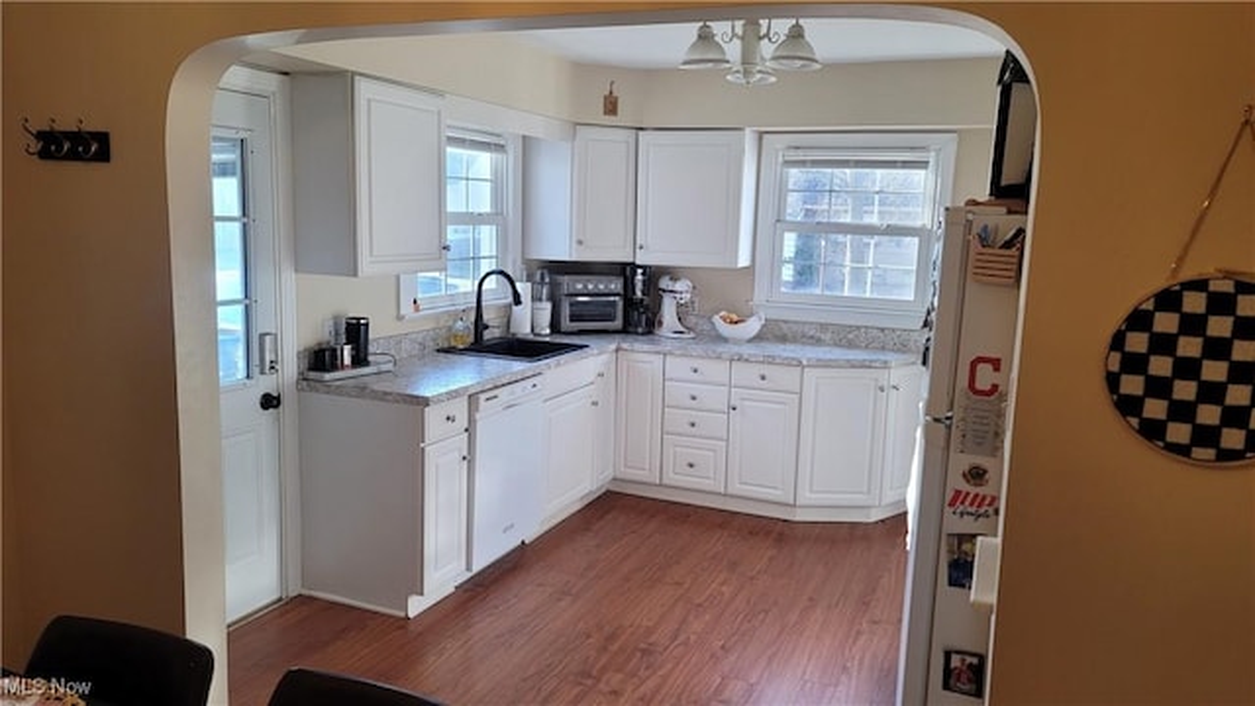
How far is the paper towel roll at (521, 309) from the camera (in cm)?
510.9
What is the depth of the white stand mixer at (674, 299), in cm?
544.5
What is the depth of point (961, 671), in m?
2.730
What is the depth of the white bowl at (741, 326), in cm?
519.9
